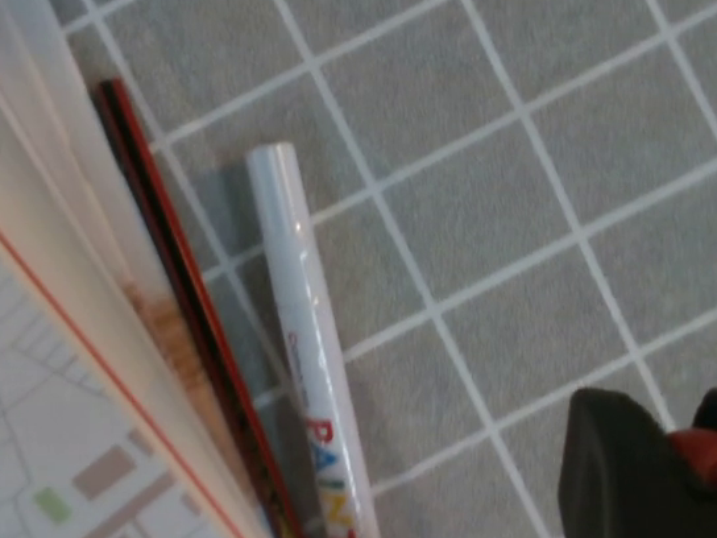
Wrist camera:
Query: I want to know how far pixel <707, 53> is from the camera. Report lengths in centimeters.
Result: roughly 23.2 cm
Query: I want to know how far pixel <567, 529> is from the camera. Report lengths in centimeters.
Result: roughly 11.5 cm
Query: I want to know how far pixel <124, 296> is from the camera. Report lengths in centimeters.
Result: roughly 21.9 cm
Query: I want to know how far pixel <112, 313> is from the camera. Report lengths in centimeters.
Result: roughly 20.8 cm
Query: I want to know how far pixel <597, 408> is from the camera. Report lengths in centimeters.
Result: roughly 10.6 cm
